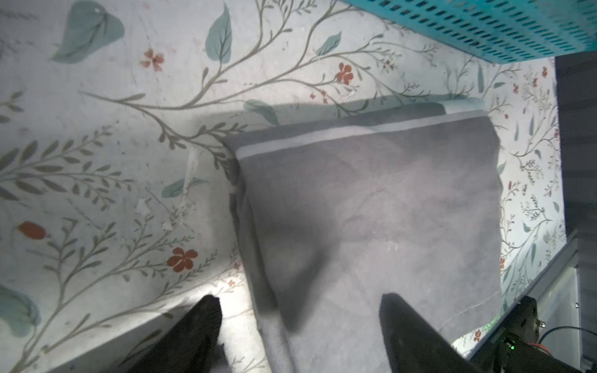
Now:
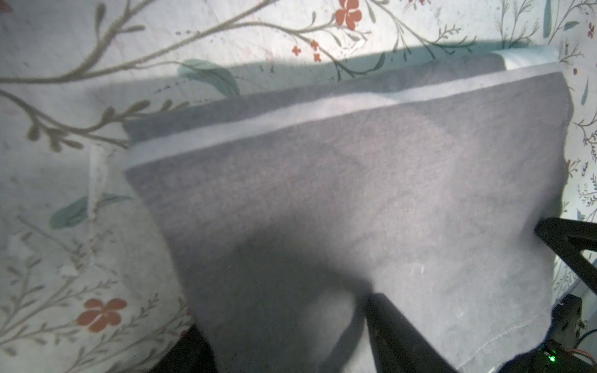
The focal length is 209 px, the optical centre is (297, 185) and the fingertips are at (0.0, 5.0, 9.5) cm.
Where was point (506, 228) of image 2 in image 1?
[459, 225]
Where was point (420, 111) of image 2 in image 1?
[388, 138]
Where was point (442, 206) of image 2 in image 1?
[408, 203]
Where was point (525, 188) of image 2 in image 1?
[469, 196]
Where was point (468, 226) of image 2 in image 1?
[429, 221]
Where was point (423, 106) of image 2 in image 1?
[390, 135]
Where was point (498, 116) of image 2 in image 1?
[442, 144]
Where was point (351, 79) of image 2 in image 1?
[347, 116]
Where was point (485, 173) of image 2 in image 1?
[438, 182]
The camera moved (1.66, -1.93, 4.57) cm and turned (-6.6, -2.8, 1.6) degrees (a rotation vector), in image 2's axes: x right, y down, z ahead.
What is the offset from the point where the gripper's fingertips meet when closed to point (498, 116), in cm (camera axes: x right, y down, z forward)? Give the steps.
Match in image 1: (442, 144)
Lens distortion: small
Without the rotation = (442, 144) rotated by (6.6, 2.8, -1.6) degrees = (461, 112)
Parallax in x = 461 - 498 = -37 px
Pixels from centre = 461 - 297 = 164 px
Depth = (focal length * move right - pixels from centre * move ahead) / parallax = (209 * 1.66 - 164 * 4.57) / (-37) = (346.94 - 749.48) / (-37) = -402.54 / (-37) = 10.9 cm
Right of the camera: about 10.5 cm
Down from the camera: about -3.3 cm
Offset = (right, down, depth) - fingertips = (10.5, -3.3, 10.9) - (0.0, 5.0, 9.5) = (10.5, -8.3, 1.4) cm
Would closing now pinch that exact spot? no
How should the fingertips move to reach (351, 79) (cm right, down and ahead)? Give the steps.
Match in image 1: (347, 116)
Lens distortion: small
Without the rotation = (347, 116) rotated by (6.6, 2.8, -1.6) degrees = (358, 85)
Parallax in x = 358 - 351 = 7 px, too small to triangulate
Estimated depth: about 9.9 cm
Right of the camera: about 2.5 cm
Down from the camera: about -4.7 cm
Offset = (right, down, depth) - fingertips = (2.5, -4.7, 9.9) - (0.0, 5.0, 9.5) = (2.5, -9.7, 0.4) cm
Would closing now pinch that exact spot? no
